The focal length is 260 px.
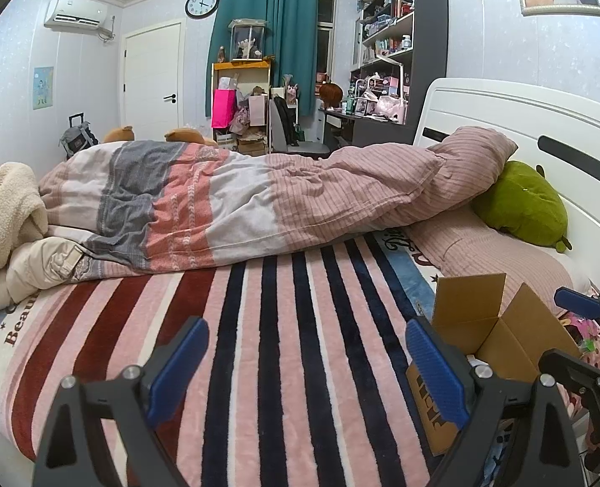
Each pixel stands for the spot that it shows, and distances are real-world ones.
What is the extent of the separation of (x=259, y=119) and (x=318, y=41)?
3.941 ft

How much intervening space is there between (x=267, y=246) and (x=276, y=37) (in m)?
2.647

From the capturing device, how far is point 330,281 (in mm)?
535

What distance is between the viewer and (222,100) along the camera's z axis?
2.163m

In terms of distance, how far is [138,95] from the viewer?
7.510 feet

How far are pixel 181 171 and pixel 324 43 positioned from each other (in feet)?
8.791

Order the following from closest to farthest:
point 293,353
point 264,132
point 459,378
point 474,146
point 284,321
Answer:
point 459,378, point 293,353, point 284,321, point 474,146, point 264,132

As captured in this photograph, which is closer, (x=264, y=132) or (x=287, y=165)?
(x=287, y=165)

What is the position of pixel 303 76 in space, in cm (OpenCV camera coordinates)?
(2.9, -177.1, 231.6)

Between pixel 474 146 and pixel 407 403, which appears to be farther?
pixel 474 146

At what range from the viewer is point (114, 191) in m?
0.538

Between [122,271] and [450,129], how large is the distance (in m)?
1.413

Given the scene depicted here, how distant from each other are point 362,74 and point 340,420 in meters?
2.664

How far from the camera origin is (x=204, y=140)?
77.8 cm

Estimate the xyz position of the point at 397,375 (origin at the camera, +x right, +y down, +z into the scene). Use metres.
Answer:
(0.146, 0.200, 0.335)

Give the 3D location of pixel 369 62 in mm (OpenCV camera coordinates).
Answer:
(599, -1591, 1795)

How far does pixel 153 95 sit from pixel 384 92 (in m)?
2.542

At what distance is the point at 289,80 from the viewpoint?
231.7 centimetres

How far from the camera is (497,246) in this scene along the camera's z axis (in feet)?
1.700

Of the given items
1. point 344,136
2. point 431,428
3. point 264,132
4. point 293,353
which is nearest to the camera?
point 431,428

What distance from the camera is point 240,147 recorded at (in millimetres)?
2548

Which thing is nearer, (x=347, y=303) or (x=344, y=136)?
(x=347, y=303)

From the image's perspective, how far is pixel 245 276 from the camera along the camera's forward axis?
1.744 ft
